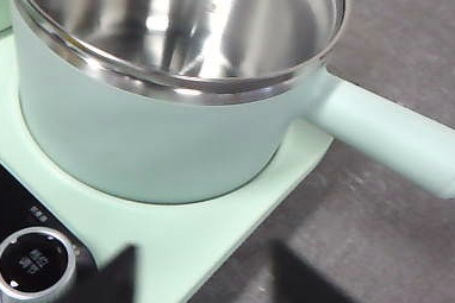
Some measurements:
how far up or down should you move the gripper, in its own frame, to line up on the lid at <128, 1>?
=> Up 3.6 centimeters
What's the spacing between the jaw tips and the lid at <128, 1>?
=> Approximately 17.4 centimeters
